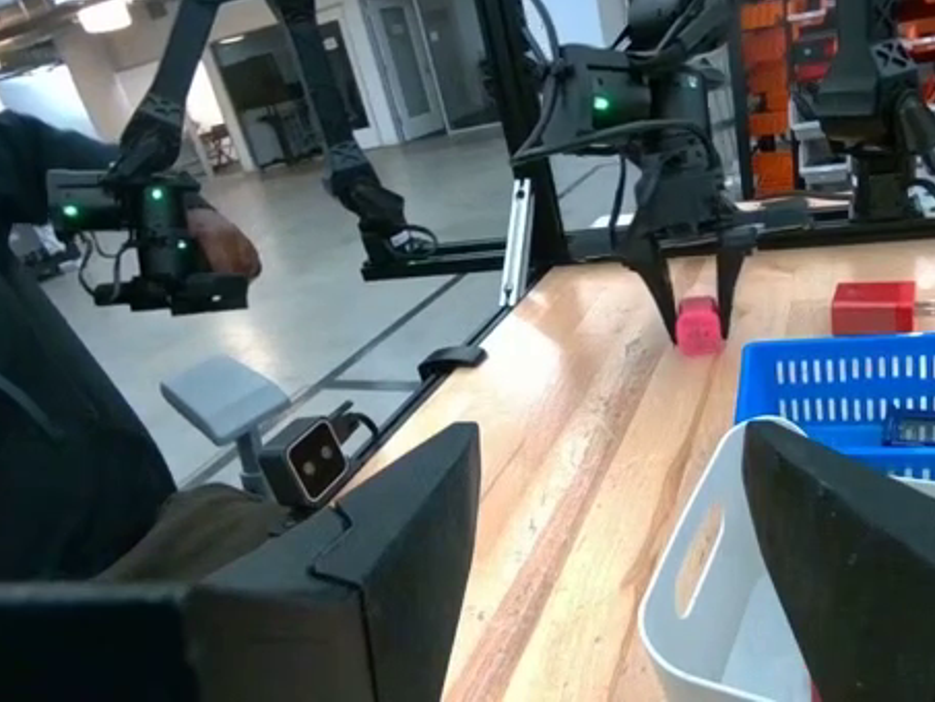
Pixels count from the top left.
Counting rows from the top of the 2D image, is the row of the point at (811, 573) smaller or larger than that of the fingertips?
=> larger
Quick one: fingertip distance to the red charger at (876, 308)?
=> around 425 mm
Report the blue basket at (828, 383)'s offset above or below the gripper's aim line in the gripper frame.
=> 106 mm down
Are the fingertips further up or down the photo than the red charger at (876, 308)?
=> down
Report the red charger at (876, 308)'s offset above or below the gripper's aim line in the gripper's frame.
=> 92 mm down
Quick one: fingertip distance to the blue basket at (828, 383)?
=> around 316 mm
